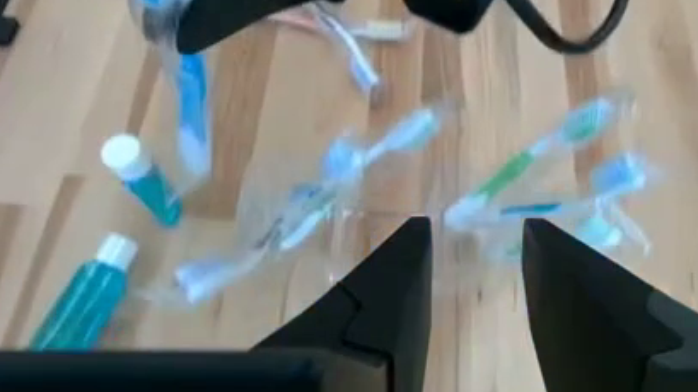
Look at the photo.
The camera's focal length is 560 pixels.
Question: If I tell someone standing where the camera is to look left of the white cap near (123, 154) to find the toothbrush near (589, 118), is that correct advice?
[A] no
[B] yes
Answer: [A] no

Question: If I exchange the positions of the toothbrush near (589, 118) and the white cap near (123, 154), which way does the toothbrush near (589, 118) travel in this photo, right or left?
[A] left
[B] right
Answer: [A] left

